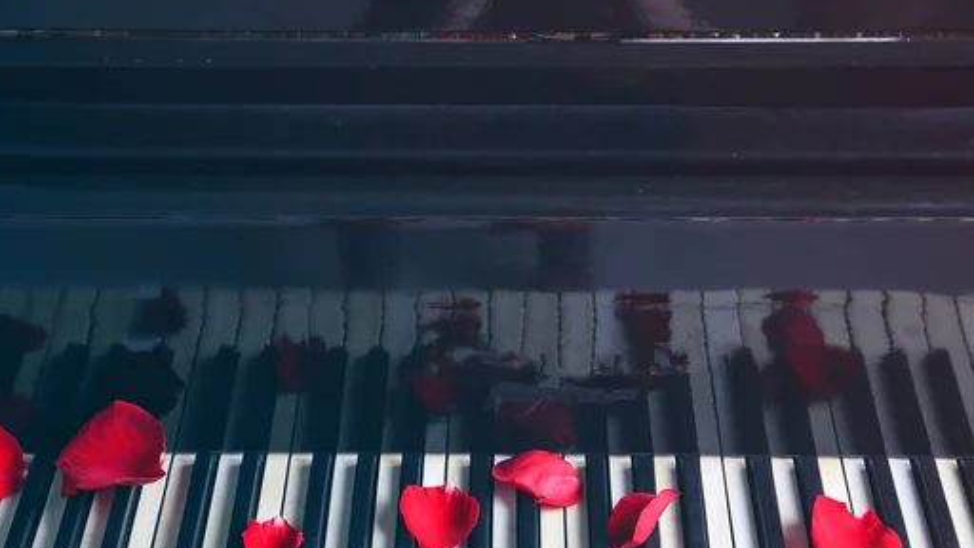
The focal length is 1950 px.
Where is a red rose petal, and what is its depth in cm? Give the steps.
Pixel: (115, 450)
Edge pixels: (63, 474), (164, 429)
Apparent size = √((164 − 63)² + (474 − 429)²) = 111 px
Actual size ≈ 6.3 cm
Depth = focal length × actual size / apparent size = 1950 × 6.3 / 111 = 110.7 cm
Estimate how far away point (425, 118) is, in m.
1.018
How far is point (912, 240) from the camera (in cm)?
99.9
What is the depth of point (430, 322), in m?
1.047
